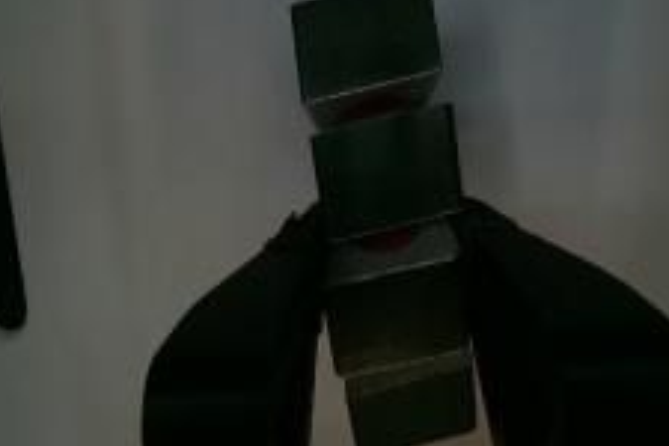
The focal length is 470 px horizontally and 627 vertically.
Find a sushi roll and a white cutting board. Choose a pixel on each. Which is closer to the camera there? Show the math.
Sushi roll: pixel (379, 144), depth ≈ 10.6 cm
White cutting board: pixel (593, 25), depth ≈ 15.0 cm
Depths: 10.6 < 15.0
Closer to the camera: sushi roll
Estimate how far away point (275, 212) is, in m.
0.170
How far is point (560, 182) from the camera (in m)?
0.157
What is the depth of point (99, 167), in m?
0.177
